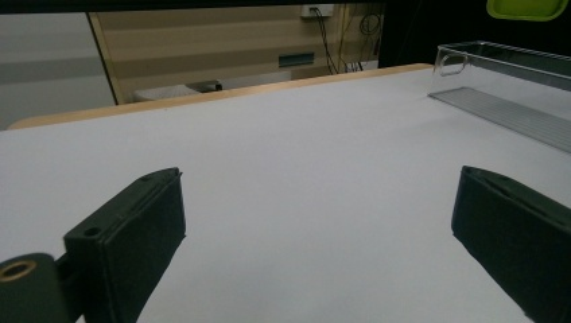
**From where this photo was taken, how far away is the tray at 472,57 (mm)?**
Seen from the camera, the tray at 472,57 lies at a depth of 376 mm.

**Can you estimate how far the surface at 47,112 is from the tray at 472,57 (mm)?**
The straight-line distance between the tray at 472,57 and the surface at 47,112 is 1479 mm.

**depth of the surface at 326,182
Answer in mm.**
Seen from the camera, the surface at 326,182 lies at a depth of 262 mm.

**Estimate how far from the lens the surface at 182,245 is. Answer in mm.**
The z-distance from the camera to the surface at 182,245 is 199 mm.

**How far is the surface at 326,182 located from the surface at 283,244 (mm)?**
Taking depth into account, the surface at 326,182 and the surface at 283,244 are 81 mm apart.

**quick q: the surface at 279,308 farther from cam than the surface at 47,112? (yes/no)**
no

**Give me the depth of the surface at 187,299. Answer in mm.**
The surface at 187,299 appears at a camera distance of 166 mm.

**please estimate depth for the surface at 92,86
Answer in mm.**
The surface at 92,86 sits 1225 mm from the camera.

